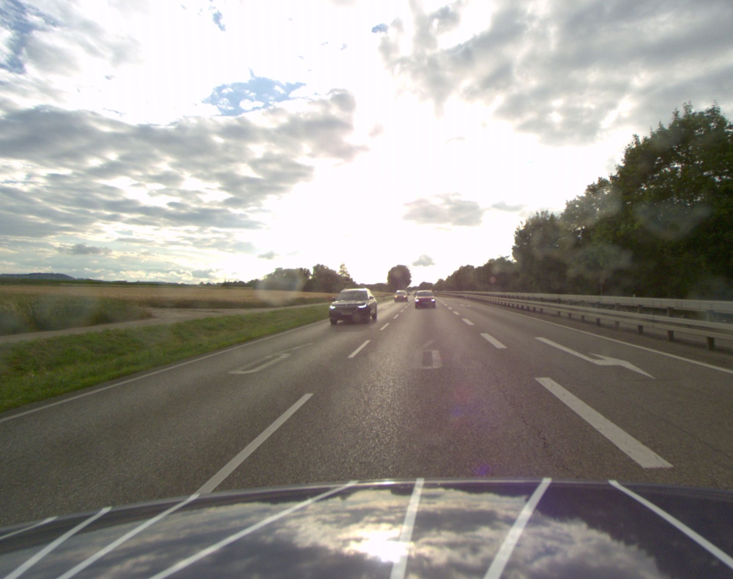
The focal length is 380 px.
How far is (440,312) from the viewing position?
24734mm

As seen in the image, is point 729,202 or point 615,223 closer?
point 729,202

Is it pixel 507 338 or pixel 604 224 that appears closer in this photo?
pixel 507 338

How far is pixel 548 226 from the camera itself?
159 feet

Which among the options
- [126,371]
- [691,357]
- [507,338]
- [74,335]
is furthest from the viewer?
[74,335]

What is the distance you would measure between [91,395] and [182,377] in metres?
1.44

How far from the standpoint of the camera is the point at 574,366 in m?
7.10

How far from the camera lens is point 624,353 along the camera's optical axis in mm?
8246

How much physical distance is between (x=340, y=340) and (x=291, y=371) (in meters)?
4.61

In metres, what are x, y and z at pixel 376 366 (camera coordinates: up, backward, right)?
(-1.67, -8.17, 0.30)

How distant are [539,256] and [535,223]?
6879mm

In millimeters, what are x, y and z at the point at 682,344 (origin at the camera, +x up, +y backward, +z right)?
(-1425, -8549, 8191)

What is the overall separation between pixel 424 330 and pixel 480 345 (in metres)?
4.36

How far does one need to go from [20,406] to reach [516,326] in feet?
46.4

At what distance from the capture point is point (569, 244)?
3698cm

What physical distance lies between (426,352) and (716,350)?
6.95 m

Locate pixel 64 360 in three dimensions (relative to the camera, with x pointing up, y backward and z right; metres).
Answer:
(-1.90, -11.32, -7.82)

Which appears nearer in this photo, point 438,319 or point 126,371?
point 126,371

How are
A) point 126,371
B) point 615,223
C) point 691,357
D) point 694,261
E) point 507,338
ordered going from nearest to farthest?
point 691,357, point 126,371, point 507,338, point 694,261, point 615,223

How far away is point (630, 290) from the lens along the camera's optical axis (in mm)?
30245

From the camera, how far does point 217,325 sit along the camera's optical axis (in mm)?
18977

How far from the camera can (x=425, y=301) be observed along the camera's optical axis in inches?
1213

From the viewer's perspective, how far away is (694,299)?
22.7m
